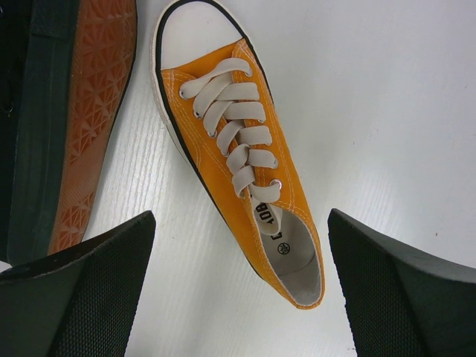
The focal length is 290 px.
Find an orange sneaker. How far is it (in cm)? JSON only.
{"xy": [245, 171], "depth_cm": 19.7}
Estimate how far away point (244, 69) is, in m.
0.201
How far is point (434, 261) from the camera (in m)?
0.082
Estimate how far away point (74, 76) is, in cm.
15.6
